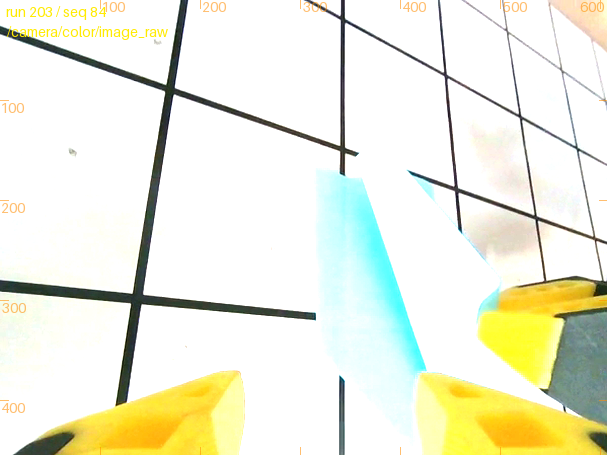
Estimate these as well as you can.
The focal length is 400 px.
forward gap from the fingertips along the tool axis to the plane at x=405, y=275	114 mm.
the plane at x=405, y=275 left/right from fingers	42 mm to the right.
